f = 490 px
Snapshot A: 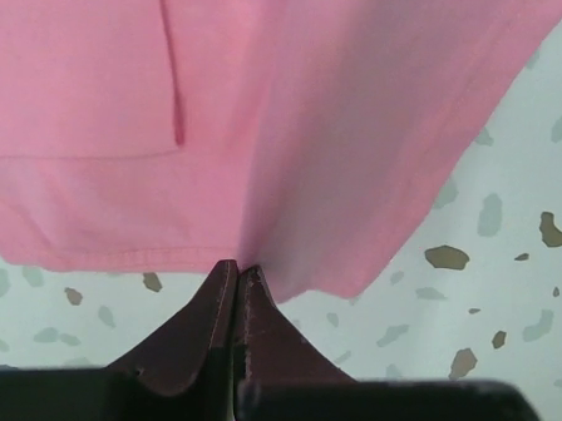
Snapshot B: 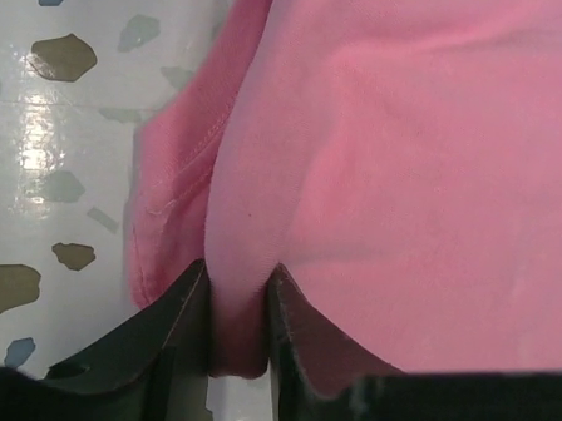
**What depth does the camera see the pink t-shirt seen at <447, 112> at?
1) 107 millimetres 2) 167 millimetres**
2) 167 millimetres

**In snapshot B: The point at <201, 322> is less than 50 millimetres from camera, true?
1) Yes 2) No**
2) No

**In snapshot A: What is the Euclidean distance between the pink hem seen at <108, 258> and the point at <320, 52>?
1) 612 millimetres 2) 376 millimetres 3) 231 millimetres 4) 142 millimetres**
4) 142 millimetres

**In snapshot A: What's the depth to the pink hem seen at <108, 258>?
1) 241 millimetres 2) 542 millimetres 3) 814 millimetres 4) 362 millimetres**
1) 241 millimetres

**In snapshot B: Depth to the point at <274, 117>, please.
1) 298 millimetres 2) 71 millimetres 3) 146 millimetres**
3) 146 millimetres

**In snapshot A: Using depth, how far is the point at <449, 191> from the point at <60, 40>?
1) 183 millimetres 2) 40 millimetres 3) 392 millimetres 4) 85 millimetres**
1) 183 millimetres

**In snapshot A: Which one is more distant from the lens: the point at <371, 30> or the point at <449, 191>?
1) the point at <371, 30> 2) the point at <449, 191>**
2) the point at <449, 191>

